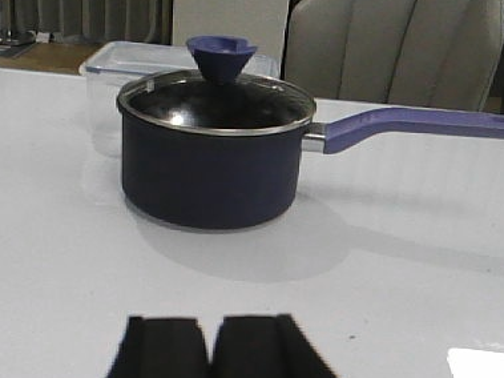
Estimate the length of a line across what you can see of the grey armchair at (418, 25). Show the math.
Actual size: about 45.6 cm
Endpoints: (292, 13), (503, 33)
Apparent size = sqrt((503 - 292)^2 + (33 - 13)^2) = 212 px
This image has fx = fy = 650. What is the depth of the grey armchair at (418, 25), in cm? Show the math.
Depth = focal length * actual size / apparent size = 650 * 45.6 / 212 = 139.8 cm
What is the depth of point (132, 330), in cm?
10.7
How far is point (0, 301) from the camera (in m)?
0.437
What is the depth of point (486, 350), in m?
0.427
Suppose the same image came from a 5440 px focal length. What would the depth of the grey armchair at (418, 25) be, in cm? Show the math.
Depth = focal length * actual size / apparent size = 5440 * 45.6 / 212 = 1170.1 cm
